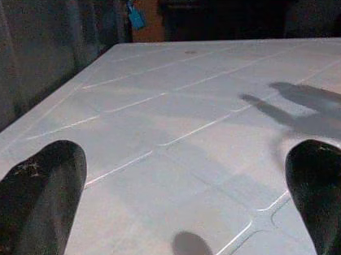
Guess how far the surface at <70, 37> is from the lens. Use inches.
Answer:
22.1 inches.
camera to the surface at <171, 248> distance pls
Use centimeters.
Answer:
18.2 centimeters.
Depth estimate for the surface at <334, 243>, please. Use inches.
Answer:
3.0 inches.
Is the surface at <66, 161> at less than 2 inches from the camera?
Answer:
No.
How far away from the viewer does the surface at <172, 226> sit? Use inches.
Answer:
7.8 inches.
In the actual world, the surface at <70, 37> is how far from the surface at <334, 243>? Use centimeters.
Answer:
55.7 centimeters.
